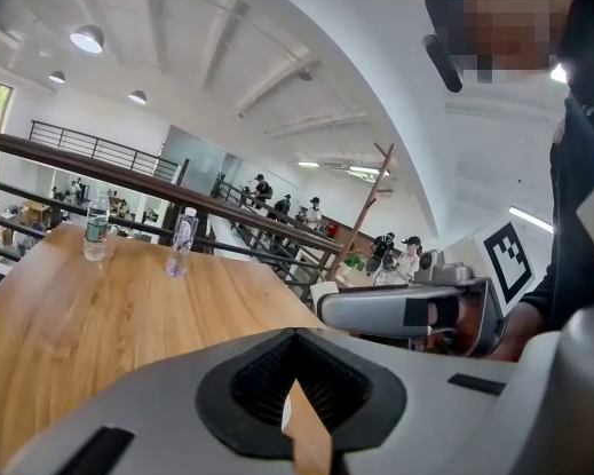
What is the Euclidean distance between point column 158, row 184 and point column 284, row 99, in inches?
162.2 inches.
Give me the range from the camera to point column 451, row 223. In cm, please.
321.5 centimeters.
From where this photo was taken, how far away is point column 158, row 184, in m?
0.614 meters.
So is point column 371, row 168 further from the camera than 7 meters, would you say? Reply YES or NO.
NO.
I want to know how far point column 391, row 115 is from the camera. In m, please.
1.113 meters.
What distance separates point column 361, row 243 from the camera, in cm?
490.9 centimeters.
